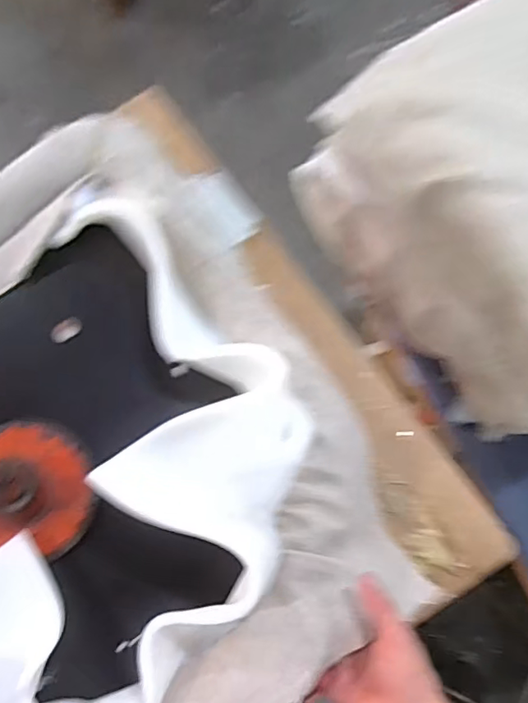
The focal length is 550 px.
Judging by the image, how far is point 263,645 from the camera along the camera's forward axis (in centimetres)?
42.0

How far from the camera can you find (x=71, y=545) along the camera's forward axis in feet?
1.562

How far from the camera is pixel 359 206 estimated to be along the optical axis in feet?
2.888

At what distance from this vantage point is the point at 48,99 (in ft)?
6.910

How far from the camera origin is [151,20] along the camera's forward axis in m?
2.224

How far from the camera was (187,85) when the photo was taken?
2.330 m

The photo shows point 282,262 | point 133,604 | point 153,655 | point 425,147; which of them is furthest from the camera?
point 425,147

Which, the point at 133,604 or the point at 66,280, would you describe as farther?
the point at 66,280

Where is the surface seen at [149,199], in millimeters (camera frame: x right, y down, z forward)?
(-118, -133, 583)

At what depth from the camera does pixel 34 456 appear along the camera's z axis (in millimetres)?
494

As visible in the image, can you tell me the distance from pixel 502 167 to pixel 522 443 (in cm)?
39.6

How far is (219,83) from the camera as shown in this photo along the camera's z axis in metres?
2.396

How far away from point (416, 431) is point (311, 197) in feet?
1.677

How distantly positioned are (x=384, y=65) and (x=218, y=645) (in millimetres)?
665

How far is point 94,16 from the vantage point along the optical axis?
2.145 metres

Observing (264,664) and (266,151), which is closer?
(264,664)

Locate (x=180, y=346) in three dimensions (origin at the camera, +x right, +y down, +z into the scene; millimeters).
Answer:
(-82, 3, 530)

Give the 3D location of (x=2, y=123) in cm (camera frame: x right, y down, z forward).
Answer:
(-89.7, -71.7, 202.4)

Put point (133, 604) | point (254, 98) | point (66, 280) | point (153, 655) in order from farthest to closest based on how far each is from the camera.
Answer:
1. point (254, 98)
2. point (66, 280)
3. point (133, 604)
4. point (153, 655)

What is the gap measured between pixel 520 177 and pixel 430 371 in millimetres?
313

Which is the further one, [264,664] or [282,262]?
[282,262]

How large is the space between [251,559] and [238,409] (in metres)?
0.129

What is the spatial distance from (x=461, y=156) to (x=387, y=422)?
0.304 meters
